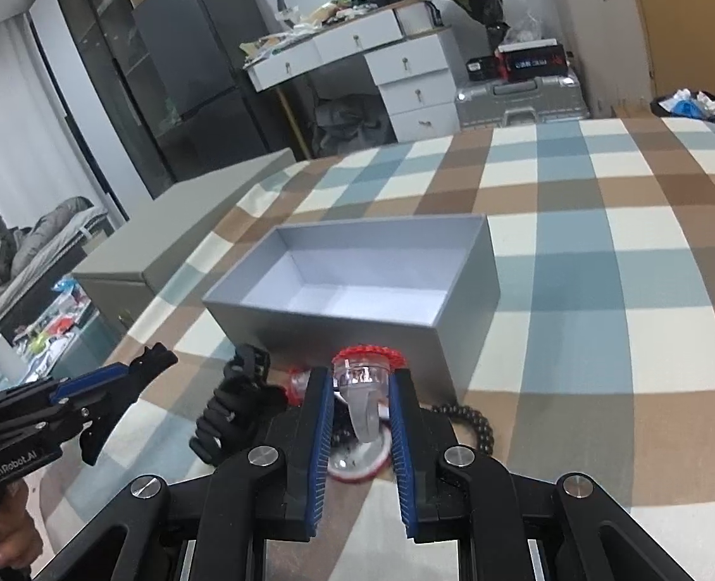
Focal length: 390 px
| the open grey box at column 451, row 320 range from camera | 18.0 cm |
| depth of the spot at column 82, row 524 | 20.3 cm |
| Euclidean the open grey box at column 451, row 320–the spot at column 213, row 266 | 37.7 cm |
| the spot at column 348, row 268-to-spot at column 235, row 61 depth gap | 137.6 cm |
